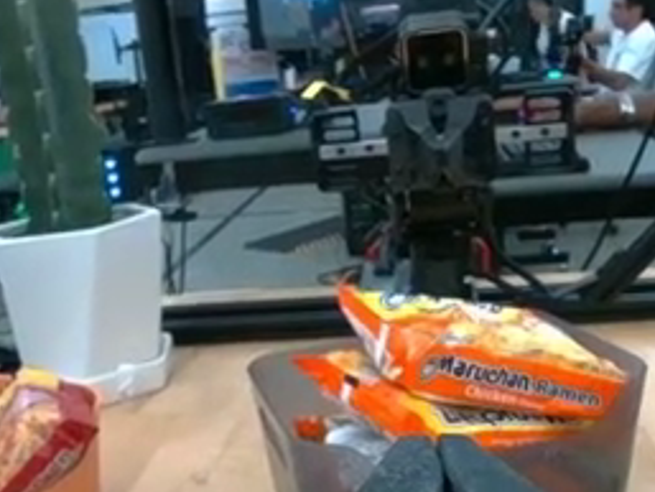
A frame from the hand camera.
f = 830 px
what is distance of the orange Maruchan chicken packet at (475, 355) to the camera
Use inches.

approximately 16.0 inches

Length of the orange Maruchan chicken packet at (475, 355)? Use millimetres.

approximately 135 millimetres

